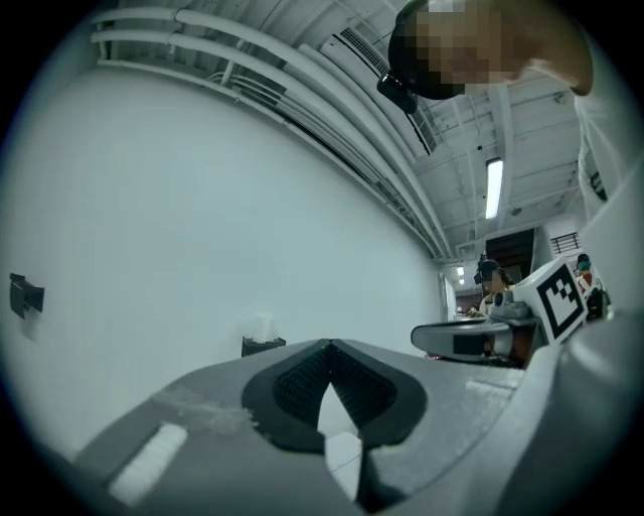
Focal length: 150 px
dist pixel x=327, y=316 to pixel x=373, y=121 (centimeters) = 142.8
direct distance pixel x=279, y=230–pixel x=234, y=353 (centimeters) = 62.7
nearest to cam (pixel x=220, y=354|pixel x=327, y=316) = pixel x=220, y=354
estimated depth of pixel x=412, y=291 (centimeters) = 183.1
